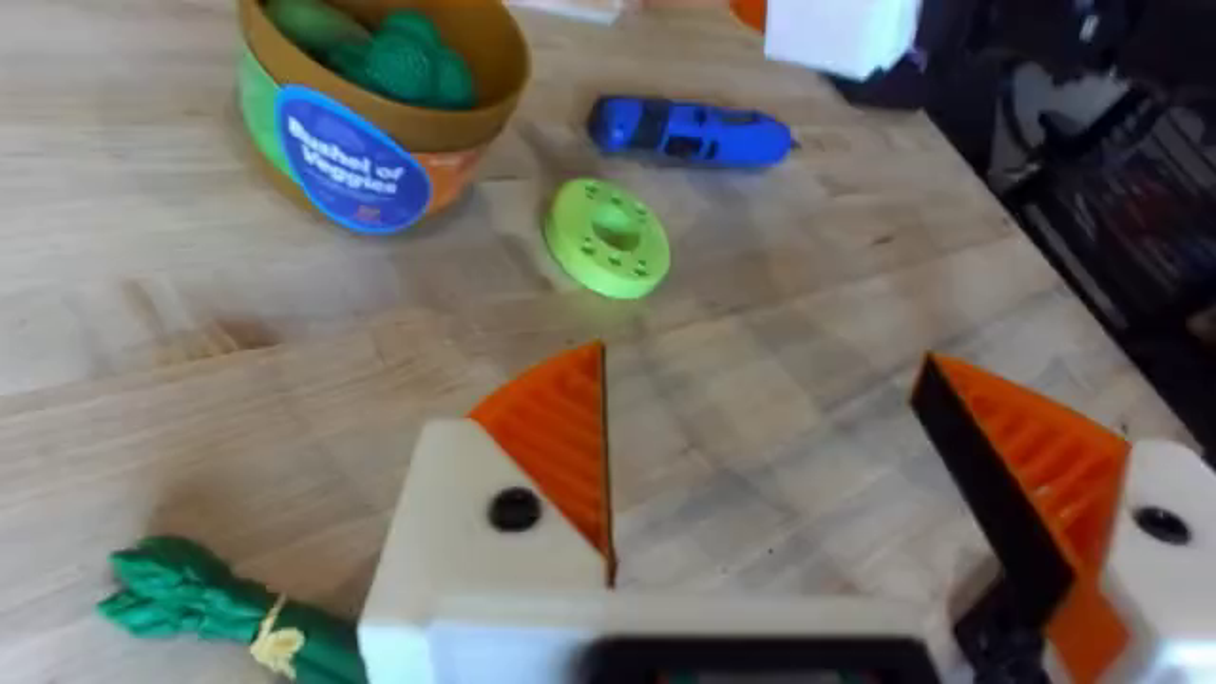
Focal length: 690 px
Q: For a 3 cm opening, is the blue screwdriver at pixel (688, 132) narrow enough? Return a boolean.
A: False
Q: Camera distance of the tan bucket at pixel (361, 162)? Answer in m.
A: 0.320
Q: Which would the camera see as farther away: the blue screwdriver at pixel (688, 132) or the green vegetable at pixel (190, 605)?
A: blue screwdriver
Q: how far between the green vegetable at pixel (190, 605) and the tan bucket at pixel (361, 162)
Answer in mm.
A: 195
